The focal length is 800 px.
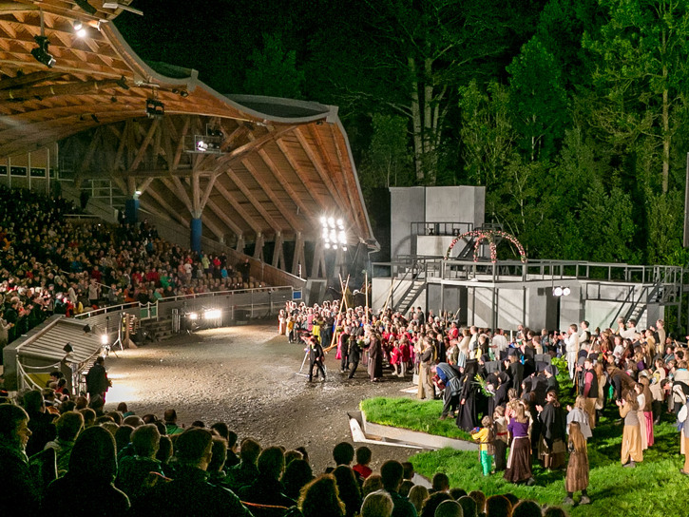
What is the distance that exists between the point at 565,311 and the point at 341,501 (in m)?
16.9

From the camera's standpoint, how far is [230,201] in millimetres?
31835

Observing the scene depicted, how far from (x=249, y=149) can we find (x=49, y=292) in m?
10.2

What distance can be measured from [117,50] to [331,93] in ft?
64.4

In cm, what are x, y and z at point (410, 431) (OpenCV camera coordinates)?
(106, 274, 1260)

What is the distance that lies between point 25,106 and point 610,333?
60.8ft

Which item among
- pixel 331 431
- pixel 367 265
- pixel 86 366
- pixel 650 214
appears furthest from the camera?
pixel 367 265

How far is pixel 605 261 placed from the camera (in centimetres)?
2350

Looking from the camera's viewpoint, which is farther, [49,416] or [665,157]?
[665,157]

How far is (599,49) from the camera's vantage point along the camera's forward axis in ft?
80.5

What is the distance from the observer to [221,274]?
2994cm

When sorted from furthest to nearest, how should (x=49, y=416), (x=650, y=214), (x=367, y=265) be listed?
1. (x=367, y=265)
2. (x=650, y=214)
3. (x=49, y=416)

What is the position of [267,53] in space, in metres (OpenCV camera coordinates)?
(-3.44, -9.43, 37.06)

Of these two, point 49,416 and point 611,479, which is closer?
point 49,416

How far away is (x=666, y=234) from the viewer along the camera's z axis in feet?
74.7

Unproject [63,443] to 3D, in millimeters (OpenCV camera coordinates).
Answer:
(-1689, 1121, 5049)

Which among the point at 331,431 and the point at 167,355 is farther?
the point at 167,355

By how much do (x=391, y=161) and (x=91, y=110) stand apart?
11650mm

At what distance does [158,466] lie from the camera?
150 inches

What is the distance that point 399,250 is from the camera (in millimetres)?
26439

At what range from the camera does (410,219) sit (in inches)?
1025

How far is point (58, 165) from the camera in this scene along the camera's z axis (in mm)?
30731

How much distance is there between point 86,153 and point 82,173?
0.76 m
